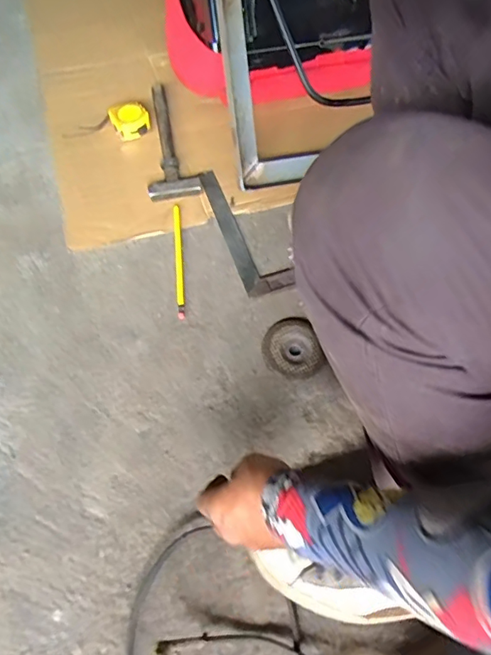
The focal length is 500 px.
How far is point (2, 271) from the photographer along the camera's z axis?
71.5cm

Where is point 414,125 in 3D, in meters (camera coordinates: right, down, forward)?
(0.083, -0.100, 0.240)

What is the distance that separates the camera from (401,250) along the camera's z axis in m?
0.239

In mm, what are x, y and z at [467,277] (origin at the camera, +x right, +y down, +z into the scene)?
(103, -24, 236)

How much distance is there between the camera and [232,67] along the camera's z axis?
0.684 meters

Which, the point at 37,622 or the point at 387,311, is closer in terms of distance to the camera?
the point at 387,311

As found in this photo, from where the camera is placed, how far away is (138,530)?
1.902 feet

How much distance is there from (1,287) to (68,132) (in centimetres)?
31.7

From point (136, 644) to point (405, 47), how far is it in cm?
60.4

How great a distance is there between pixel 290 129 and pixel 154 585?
2.376ft

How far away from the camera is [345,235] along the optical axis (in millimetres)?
248

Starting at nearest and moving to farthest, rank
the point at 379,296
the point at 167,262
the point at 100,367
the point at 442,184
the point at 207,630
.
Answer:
1. the point at 442,184
2. the point at 379,296
3. the point at 207,630
4. the point at 100,367
5. the point at 167,262

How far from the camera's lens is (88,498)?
592 mm

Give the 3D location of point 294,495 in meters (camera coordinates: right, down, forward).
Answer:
(0.036, 0.124, 0.399)

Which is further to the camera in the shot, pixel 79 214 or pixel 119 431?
pixel 79 214

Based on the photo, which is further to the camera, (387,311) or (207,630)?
(207,630)

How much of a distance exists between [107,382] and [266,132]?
0.515 metres

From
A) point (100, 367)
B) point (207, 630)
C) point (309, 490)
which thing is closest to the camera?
point (309, 490)

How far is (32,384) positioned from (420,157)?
1.871 ft

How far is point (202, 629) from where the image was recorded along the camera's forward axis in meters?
0.541

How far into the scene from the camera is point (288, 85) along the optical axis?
2.757 ft

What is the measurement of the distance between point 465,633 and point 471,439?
0.312 feet

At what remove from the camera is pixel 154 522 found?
584 mm
